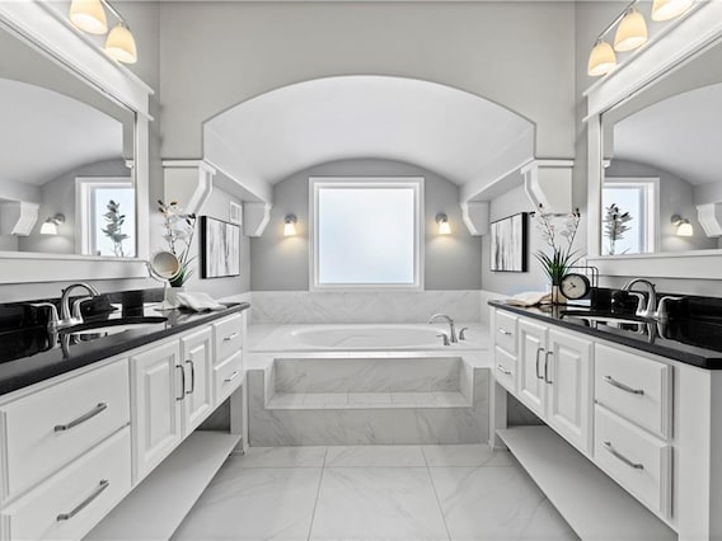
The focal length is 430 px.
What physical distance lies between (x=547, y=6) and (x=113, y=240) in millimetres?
2965

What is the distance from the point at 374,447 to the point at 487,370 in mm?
883

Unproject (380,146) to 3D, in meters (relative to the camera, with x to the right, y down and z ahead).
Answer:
(0.20, -1.24, 4.35)

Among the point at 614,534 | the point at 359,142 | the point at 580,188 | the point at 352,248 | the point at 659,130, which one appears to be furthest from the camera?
the point at 352,248

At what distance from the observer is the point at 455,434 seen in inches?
110

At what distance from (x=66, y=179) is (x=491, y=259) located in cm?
371

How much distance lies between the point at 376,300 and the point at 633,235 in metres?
2.93

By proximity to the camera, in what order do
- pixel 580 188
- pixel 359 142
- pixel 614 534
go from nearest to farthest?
pixel 614 534 < pixel 580 188 < pixel 359 142

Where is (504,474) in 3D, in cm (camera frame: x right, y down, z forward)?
(80, 113, 240)

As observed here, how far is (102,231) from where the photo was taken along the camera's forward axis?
2.10 m

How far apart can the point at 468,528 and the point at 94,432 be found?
1574 millimetres

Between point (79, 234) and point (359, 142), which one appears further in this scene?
point (359, 142)

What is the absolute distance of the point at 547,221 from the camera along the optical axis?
9.16 ft

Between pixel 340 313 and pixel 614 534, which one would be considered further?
pixel 340 313

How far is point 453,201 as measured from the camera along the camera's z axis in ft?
15.9

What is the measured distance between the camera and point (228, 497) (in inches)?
86.5

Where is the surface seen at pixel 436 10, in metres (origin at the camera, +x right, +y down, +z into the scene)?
(0.49, -1.68, 2.80)

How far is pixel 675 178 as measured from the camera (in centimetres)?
192

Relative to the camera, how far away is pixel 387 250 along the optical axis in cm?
500

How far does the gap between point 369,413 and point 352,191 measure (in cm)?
282

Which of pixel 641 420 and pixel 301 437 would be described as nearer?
pixel 641 420

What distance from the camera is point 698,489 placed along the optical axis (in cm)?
109

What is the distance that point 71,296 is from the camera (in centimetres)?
189
